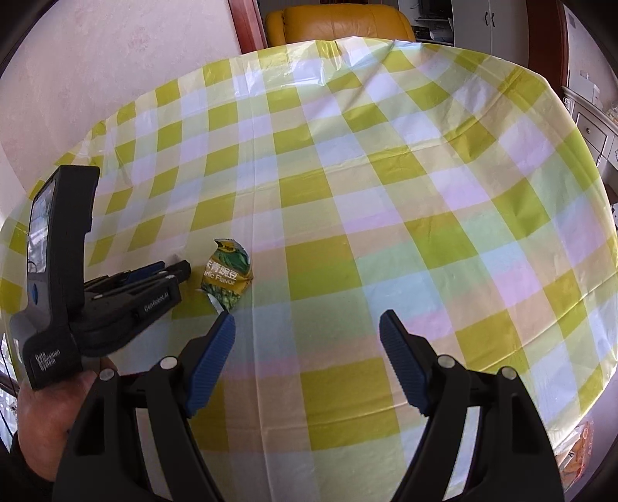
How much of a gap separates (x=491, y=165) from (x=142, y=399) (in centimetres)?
34.2

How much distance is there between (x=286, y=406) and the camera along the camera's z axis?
0.133 metres

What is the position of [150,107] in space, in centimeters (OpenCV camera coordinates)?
(-32.5, -30.5, 34.1)

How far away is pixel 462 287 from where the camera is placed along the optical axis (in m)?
0.160

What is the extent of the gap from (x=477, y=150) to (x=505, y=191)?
0.210 feet

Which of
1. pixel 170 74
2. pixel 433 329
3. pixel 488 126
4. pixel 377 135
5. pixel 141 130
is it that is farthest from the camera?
pixel 170 74

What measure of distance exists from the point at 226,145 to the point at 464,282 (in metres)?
0.373

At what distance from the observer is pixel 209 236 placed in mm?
244

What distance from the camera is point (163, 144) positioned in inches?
14.04

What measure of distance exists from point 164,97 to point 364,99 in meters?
0.391

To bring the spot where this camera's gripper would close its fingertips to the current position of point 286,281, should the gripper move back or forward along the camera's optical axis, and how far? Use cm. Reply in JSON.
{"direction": "forward", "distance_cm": 6.4}

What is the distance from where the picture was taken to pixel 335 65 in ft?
1.138

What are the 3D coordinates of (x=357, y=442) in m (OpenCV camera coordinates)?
(0.031, 0.116, 0.111)

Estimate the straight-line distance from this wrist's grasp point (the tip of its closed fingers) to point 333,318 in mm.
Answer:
43

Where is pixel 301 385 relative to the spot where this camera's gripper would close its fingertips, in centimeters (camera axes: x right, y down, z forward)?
(-0.6, 5.0, 1.1)

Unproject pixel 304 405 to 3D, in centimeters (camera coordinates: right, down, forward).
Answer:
(-0.2, 9.7, 13.1)

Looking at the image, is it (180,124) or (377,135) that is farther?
(180,124)

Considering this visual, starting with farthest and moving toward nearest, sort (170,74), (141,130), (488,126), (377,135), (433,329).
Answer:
1. (170,74)
2. (141,130)
3. (377,135)
4. (488,126)
5. (433,329)

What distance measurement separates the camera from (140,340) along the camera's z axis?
0.175 meters

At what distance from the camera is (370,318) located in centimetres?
16.2

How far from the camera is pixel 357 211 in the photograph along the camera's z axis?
22.8 centimetres

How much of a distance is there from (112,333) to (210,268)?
97 millimetres

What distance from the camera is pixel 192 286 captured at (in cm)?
20.5

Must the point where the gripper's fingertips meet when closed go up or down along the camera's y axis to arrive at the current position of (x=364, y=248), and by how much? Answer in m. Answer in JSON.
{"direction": "up", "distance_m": 0.042}

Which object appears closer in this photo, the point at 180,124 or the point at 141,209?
the point at 141,209

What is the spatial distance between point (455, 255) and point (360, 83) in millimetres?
327

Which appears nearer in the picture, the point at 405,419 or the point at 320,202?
the point at 405,419
